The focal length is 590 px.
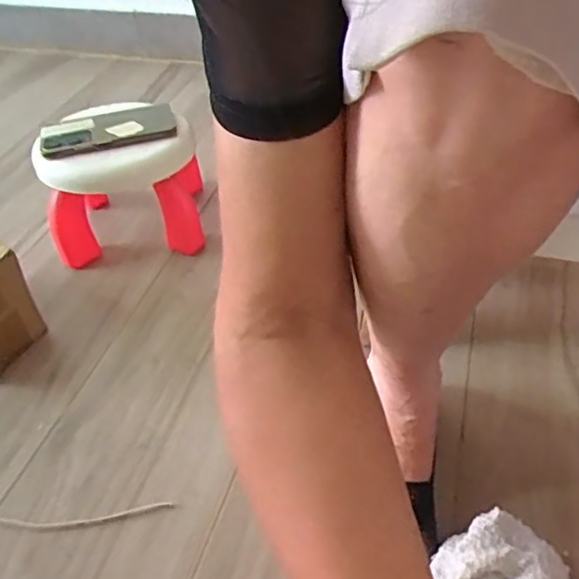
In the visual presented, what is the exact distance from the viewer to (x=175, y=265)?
79.6cm

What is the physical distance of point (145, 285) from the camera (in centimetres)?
76.4

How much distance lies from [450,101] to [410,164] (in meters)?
0.04

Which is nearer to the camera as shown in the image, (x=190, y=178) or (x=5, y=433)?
(x=5, y=433)

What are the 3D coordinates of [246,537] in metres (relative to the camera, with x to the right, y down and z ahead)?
(-0.037, 0.214, 0.505)

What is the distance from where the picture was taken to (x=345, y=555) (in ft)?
0.82

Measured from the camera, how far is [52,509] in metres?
0.54

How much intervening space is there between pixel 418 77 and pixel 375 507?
189 mm

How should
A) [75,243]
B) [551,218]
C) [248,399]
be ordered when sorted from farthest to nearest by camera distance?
1. [75,243]
2. [248,399]
3. [551,218]

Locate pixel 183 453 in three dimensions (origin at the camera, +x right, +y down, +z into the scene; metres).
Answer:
(-0.103, 0.160, 0.574)

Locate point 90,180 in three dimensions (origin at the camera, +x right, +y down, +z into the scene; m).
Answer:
(-0.229, -0.125, 0.682)

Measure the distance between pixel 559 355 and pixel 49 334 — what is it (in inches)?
23.00

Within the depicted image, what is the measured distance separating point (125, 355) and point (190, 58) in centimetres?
85.8

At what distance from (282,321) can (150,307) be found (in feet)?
1.56

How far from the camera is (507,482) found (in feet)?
1.75

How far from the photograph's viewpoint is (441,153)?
19.8 centimetres

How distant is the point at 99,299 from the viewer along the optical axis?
2.467 feet

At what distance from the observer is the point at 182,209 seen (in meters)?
0.78

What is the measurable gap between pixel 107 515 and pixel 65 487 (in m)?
0.06

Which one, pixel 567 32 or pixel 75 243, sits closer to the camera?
pixel 567 32

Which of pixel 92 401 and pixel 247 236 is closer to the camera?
pixel 247 236

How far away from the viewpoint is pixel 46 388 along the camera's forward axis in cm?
64.3

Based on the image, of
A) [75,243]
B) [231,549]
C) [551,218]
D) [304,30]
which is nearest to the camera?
[304,30]
